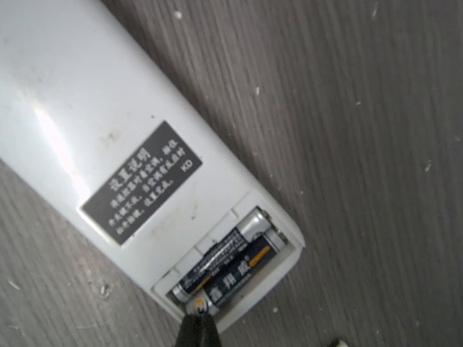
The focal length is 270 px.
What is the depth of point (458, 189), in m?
0.112
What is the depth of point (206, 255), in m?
0.095
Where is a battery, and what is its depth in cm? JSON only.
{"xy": [253, 224], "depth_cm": 9.8}
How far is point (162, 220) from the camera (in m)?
0.091
